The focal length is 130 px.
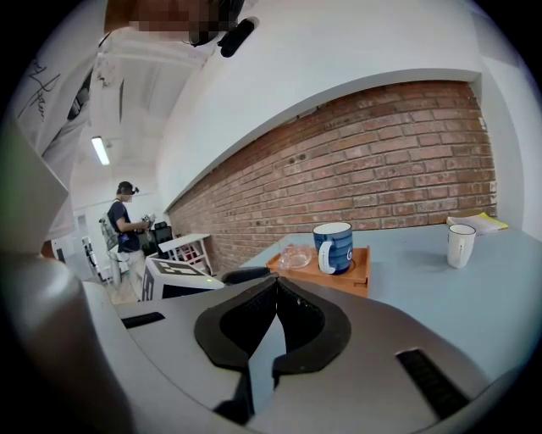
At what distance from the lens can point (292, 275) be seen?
0.282 m

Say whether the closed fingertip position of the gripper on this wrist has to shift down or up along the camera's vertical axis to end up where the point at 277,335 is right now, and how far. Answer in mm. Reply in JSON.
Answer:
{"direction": "down", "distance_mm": 167}

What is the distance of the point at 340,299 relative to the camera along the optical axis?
7.0cm

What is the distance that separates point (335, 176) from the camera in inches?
23.15

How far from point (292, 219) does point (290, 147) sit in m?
0.424

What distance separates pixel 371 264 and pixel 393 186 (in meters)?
0.388

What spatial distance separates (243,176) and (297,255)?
0.819 m

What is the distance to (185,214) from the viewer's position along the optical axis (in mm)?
2016

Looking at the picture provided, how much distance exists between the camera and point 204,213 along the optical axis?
1.510 m

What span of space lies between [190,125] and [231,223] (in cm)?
119.0

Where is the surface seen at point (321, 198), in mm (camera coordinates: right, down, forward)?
(239, -93, 657)

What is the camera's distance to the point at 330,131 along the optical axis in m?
0.543

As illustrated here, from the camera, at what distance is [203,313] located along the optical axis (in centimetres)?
5.4

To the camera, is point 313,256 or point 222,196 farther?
point 222,196

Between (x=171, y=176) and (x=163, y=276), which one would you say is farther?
(x=171, y=176)

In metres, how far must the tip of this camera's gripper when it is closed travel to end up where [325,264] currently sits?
0.124

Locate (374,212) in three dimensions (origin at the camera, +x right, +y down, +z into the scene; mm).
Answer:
(460, -19, 516)

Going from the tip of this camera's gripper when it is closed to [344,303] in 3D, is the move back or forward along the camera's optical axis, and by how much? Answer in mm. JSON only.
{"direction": "back", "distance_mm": 41}

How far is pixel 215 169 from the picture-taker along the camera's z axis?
1.163 meters

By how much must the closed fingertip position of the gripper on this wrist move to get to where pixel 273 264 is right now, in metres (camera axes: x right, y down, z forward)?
(-0.001, 0.073, 0.221)

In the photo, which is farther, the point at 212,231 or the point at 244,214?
the point at 212,231

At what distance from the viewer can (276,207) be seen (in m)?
0.839

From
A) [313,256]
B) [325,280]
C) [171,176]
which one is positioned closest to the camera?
[325,280]

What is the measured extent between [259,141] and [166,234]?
127.80 inches

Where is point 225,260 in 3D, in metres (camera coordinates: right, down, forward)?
(-0.613, 0.537, 1.453)

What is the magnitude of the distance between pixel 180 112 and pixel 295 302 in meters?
2.329

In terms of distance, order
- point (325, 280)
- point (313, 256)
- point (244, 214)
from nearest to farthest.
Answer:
point (325, 280) → point (313, 256) → point (244, 214)
